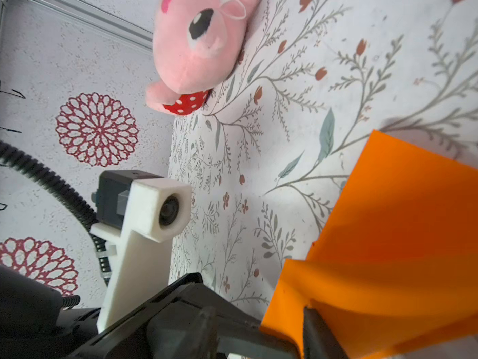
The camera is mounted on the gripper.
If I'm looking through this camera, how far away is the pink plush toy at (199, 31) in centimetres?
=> The pink plush toy sits about 19.3 cm away.
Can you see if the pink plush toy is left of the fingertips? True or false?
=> true
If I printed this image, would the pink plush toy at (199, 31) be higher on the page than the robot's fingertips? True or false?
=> True.
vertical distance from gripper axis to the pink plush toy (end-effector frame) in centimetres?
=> I'd say 11.5 cm up.
